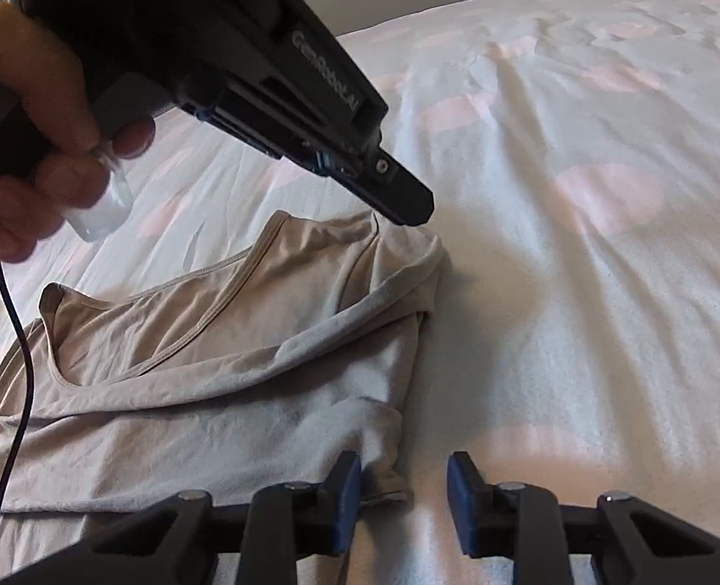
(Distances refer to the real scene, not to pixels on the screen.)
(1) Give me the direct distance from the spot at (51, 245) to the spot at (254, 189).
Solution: 437 mm.
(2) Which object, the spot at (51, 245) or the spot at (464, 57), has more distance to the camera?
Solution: The spot at (51, 245).
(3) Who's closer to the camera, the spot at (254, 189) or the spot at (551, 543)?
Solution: The spot at (551, 543).
